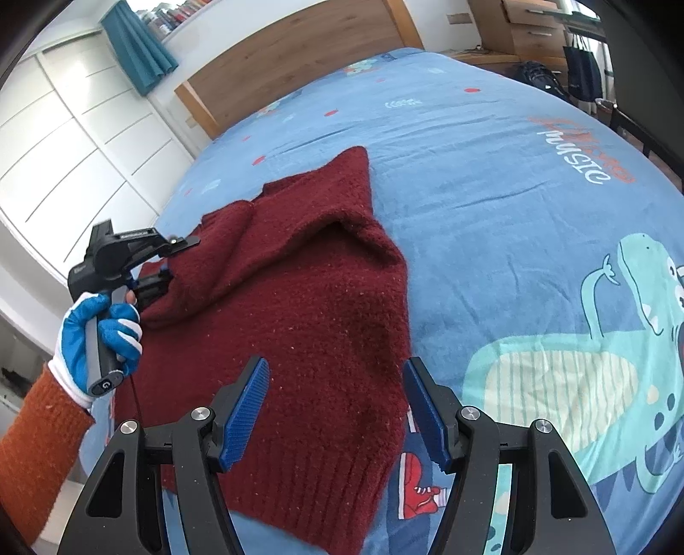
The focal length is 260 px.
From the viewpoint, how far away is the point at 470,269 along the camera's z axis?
20.7cm

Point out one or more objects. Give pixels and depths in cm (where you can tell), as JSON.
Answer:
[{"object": "wooden headboard", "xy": [299, 56]}, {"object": "blue bedspread", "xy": [491, 205], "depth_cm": 23.6}, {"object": "wooden dresser", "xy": [530, 30]}, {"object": "dark red knitted sweater", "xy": [299, 308], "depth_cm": 24.3}]

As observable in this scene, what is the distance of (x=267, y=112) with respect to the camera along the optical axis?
1.14 metres

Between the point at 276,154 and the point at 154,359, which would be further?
the point at 276,154

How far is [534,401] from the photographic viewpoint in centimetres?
13.4

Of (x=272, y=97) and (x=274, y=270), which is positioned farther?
(x=272, y=97)

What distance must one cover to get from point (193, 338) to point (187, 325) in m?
0.03

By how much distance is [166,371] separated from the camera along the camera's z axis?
0.29 m

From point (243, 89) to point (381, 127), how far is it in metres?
1.51

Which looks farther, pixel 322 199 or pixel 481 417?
pixel 322 199

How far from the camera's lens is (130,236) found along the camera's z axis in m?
0.25

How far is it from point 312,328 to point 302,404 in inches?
2.53

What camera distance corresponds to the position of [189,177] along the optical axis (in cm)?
101.4

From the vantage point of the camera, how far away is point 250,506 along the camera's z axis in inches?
6.47

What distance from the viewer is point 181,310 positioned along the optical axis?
0.32 m

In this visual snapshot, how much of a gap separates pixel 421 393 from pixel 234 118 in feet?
6.62

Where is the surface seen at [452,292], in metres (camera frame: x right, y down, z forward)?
(0.093, 0.000, 0.202)

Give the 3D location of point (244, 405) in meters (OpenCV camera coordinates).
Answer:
(-0.033, 0.041, 0.085)
